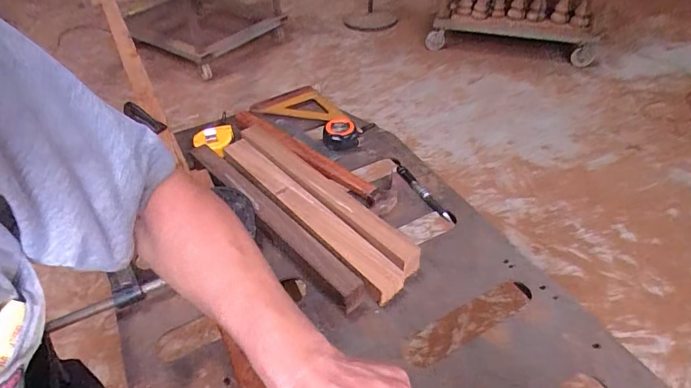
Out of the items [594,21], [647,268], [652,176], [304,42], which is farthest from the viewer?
[304,42]

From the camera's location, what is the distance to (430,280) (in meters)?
0.540

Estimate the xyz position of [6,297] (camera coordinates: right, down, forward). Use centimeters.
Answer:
(-20.9, 6.4, 25.5)

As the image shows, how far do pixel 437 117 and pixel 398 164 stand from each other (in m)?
1.393

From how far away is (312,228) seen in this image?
1.907 ft

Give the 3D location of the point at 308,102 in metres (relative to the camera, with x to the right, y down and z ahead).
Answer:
(-0.075, -0.185, 0.835)

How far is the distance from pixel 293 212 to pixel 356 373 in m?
0.329

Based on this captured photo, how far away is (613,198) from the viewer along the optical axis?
1.622m

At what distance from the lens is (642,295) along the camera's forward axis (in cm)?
137.0

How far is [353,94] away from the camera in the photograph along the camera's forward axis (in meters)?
2.396

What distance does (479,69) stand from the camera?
2.286 metres

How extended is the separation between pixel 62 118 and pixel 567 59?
251.2 centimetres

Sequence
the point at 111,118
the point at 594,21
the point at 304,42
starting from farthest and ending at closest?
the point at 304,42 > the point at 594,21 > the point at 111,118

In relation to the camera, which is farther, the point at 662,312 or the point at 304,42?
the point at 304,42

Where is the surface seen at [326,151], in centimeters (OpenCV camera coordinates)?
(-3.4, -7.7, 75.5)

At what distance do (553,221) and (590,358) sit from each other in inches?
49.51

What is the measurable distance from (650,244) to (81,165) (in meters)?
1.776

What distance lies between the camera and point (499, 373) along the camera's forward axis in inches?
18.10

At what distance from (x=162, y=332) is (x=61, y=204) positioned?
0.282 meters

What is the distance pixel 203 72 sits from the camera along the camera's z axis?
273.5 centimetres

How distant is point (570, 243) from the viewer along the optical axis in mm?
1536

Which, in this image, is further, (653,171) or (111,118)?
(653,171)

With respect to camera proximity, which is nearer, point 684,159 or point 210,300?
point 210,300
